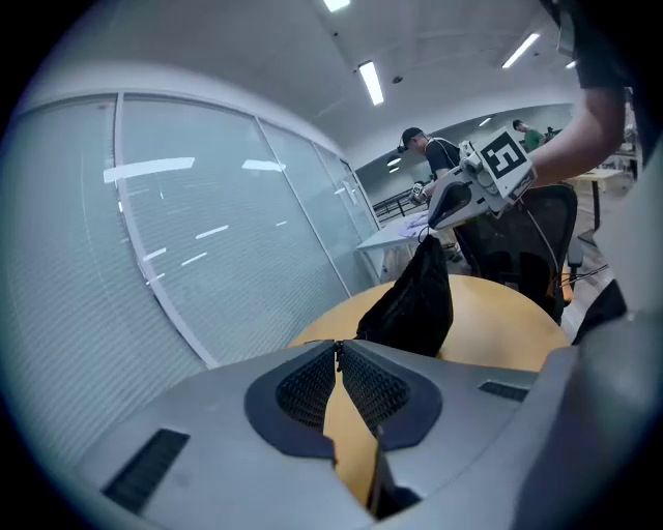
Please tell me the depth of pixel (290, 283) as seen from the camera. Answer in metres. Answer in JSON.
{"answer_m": 0.918}
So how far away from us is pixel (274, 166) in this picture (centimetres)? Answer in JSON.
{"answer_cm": 109.9}
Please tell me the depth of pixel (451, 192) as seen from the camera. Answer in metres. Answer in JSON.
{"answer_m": 0.221}
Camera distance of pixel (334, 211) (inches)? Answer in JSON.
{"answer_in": 71.5}
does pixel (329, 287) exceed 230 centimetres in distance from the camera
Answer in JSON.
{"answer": false}
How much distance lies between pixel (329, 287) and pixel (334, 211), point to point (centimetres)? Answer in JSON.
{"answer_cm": 98.9}
